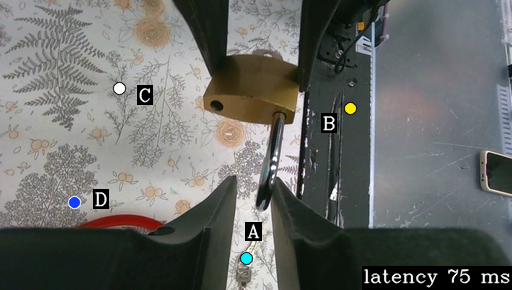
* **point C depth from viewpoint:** 326 millimetres
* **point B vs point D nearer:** Point D
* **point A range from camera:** 335 millimetres
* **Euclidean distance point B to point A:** 284 millimetres
